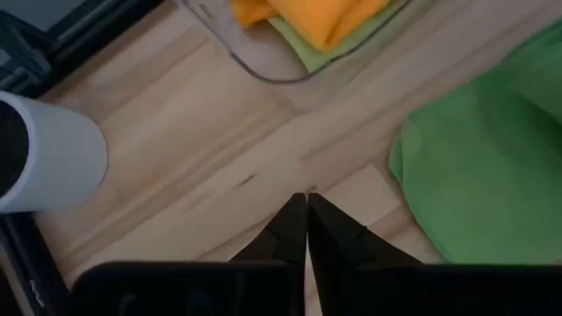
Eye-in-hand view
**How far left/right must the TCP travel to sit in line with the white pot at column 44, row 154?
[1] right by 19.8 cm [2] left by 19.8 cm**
2

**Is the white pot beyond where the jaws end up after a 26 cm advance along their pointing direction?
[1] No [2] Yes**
1

